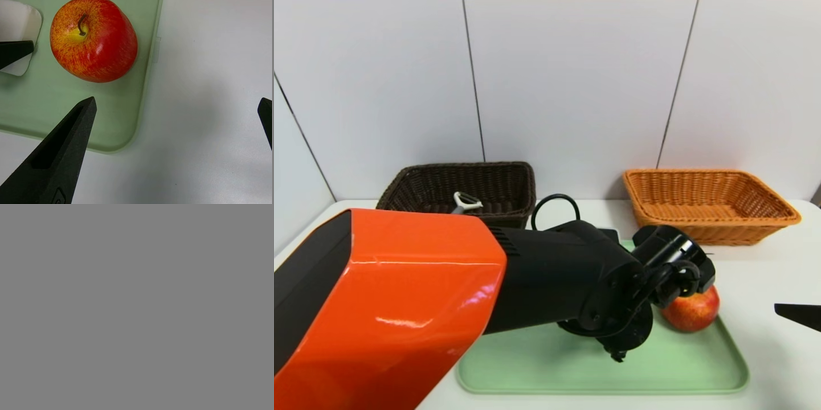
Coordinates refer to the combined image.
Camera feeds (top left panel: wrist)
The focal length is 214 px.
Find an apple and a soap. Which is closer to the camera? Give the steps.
Apple: pixel (94, 39), depth ≈ 17.9 cm
Soap: pixel (10, 19), depth ≈ 25.1 cm
Comparison: 17.9 < 25.1
Answer: apple
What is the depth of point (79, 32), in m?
0.194
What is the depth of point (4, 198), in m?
0.061
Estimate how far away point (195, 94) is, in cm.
23.2
